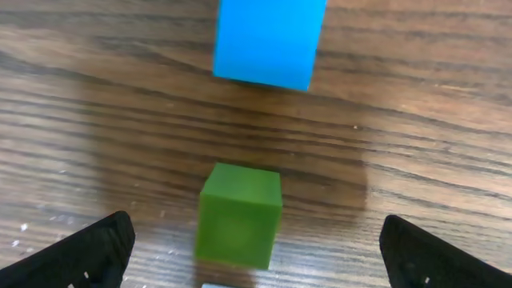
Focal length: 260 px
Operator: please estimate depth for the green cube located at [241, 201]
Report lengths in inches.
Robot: 3 in.
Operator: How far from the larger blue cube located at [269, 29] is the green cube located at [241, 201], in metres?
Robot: 0.05 m.
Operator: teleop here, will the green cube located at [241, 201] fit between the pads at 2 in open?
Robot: Yes.
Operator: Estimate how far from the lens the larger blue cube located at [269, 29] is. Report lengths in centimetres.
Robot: 7 cm.
